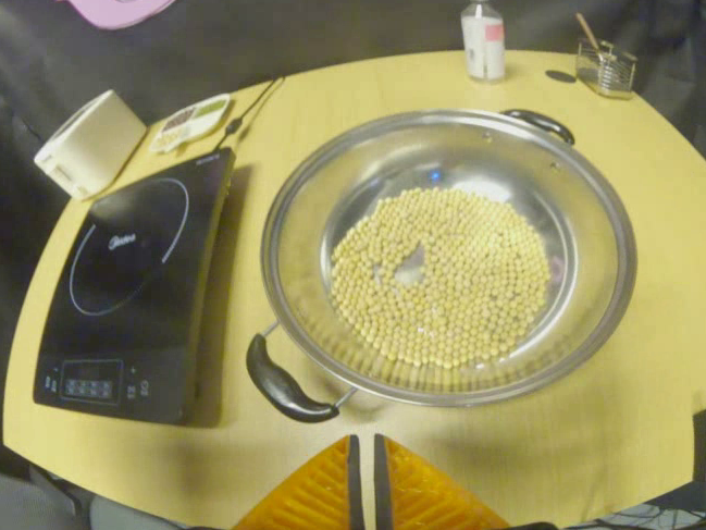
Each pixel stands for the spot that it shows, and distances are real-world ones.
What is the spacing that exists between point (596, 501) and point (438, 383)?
176mm

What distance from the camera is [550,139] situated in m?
0.250

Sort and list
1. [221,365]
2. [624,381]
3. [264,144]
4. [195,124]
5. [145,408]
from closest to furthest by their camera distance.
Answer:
[624,381] → [145,408] → [221,365] → [264,144] → [195,124]

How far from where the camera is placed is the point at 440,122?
30.4 cm

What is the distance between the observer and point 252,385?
0.282m

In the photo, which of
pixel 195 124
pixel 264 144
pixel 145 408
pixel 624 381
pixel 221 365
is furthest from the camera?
pixel 195 124

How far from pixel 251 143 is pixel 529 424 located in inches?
21.17

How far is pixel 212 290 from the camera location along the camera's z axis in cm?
35.4

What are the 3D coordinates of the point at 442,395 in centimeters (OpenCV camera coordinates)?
(5.3, 8.6, 18.7)

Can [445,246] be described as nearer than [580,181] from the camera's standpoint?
No

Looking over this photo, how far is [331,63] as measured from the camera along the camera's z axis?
0.598 meters

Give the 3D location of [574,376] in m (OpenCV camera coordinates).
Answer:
(0.173, 0.093, 0.218)

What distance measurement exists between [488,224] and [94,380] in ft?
1.373

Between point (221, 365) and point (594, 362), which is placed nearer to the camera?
point (594, 362)

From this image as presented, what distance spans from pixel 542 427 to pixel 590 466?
0.193 feet

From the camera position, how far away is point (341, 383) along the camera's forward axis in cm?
26.7

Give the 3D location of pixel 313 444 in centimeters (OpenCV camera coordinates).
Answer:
(-3.2, 16.0, 24.2)

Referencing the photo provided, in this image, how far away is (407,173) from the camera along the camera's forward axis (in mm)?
339

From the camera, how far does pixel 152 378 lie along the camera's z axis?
0.247m

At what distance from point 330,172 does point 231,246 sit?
5.94 inches

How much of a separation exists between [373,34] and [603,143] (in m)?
0.467

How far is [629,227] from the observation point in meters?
0.194
